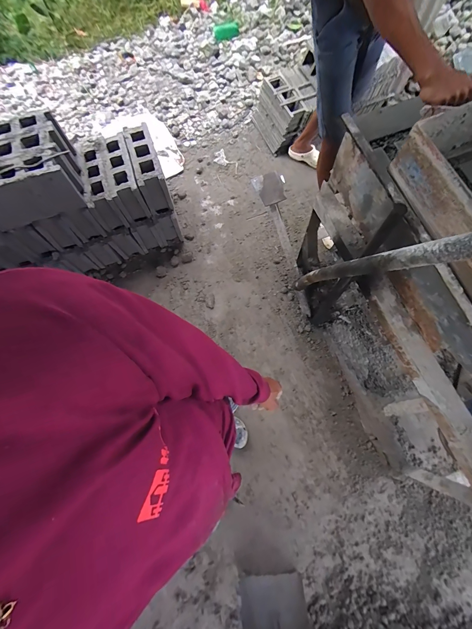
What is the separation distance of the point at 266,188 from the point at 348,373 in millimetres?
967

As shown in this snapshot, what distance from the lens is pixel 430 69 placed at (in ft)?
2.015

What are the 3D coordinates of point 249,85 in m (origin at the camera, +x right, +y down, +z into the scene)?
(0.111, -1.831, 2.202)

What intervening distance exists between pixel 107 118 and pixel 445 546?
3.227 m

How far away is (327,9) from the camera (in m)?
0.869

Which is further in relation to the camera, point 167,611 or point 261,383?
point 167,611

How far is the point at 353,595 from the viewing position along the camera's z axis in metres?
1.094

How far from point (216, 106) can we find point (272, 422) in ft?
7.380

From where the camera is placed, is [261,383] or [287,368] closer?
[261,383]

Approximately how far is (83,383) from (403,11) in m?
0.989

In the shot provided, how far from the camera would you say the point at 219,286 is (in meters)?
1.554

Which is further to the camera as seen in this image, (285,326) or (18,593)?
(285,326)

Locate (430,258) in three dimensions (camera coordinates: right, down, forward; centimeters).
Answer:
(33.2, -9.6, 47.0)

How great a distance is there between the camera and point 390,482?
1.213 m

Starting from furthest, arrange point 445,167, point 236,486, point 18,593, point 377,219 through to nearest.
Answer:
point 377,219
point 445,167
point 236,486
point 18,593

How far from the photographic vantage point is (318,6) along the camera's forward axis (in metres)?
0.875

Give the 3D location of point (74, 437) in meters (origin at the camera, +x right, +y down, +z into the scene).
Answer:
(-0.091, 0.069, 0.156)

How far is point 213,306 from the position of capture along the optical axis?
1500 mm

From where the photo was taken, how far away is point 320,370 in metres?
1.376

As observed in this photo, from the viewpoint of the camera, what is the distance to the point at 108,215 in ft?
4.445

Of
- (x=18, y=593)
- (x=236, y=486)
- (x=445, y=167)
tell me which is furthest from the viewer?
(x=445, y=167)

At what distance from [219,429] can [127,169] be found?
133.5cm

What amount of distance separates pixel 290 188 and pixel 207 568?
2012 millimetres
